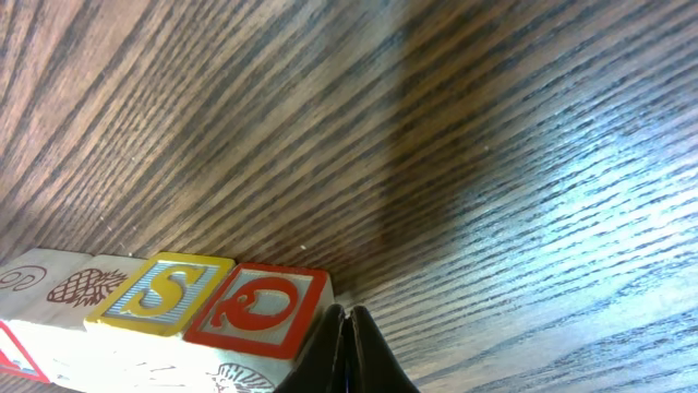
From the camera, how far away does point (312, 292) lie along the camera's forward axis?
9.4 cm

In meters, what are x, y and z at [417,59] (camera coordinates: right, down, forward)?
(0.014, -0.026, 0.068)

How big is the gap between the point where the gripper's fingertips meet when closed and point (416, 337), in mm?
25

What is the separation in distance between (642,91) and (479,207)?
0.118 ft

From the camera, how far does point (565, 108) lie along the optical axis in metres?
0.066

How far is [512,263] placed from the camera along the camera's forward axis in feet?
0.280

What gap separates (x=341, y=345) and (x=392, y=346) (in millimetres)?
43

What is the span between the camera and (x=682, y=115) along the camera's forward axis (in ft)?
0.204

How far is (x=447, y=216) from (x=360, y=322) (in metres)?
0.032

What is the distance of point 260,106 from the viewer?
0.081m

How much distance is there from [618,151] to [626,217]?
1.6cm

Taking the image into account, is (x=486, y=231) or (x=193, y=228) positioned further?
(x=193, y=228)

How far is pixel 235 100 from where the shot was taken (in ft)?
0.270

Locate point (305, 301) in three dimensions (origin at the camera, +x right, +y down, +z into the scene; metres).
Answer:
(-0.010, 0.027, 0.091)

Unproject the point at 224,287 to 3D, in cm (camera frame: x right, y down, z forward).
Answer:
(-3.4, 2.6, 9.8)

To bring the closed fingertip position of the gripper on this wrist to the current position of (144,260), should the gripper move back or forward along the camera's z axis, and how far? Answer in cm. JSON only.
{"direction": "forward", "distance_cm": 2.4}

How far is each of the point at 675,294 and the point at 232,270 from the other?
0.110 meters

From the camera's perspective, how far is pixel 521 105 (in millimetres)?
68

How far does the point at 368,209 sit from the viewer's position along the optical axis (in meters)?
0.088

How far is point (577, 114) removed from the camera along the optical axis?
2.61 inches

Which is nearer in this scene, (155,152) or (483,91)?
(483,91)

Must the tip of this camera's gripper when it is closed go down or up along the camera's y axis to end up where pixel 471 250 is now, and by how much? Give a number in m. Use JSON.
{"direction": "up", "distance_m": 0.021}

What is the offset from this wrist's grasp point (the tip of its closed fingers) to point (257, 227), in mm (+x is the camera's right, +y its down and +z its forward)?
(-25, -26, 5)

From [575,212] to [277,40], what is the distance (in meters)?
0.073
